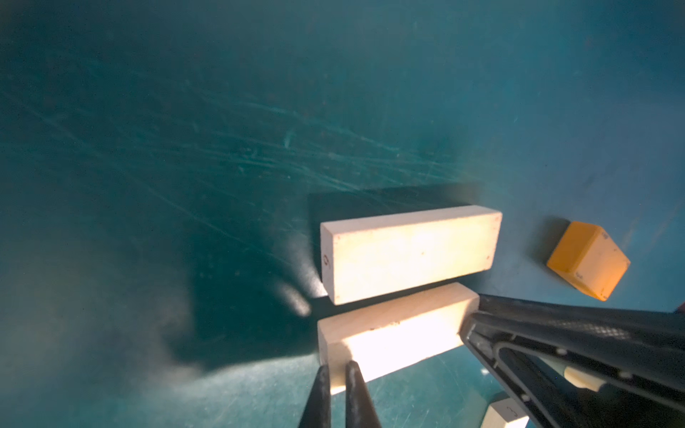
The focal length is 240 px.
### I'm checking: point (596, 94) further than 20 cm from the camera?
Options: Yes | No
No

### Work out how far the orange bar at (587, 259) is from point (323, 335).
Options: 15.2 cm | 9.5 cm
15.2 cm

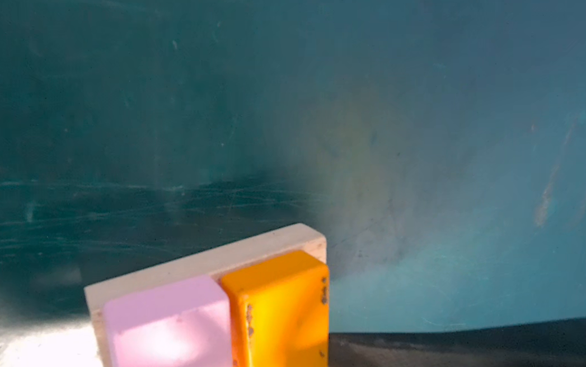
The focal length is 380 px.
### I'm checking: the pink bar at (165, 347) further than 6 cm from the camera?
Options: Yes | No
Yes

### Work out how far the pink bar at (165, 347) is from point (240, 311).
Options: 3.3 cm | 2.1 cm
2.1 cm

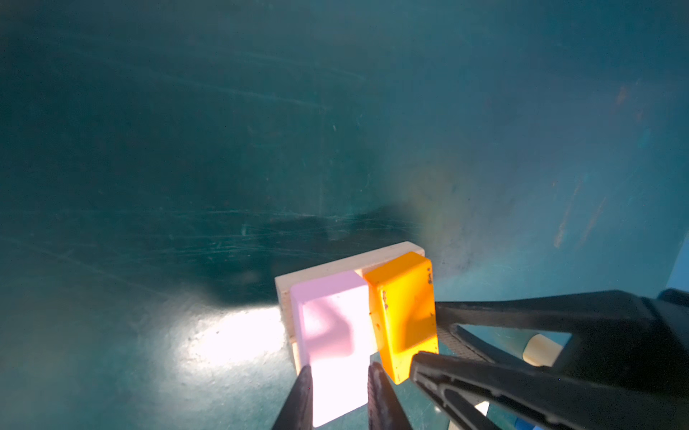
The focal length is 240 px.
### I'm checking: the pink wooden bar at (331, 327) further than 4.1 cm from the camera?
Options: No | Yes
Yes

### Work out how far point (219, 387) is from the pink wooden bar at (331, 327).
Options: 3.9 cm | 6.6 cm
6.6 cm

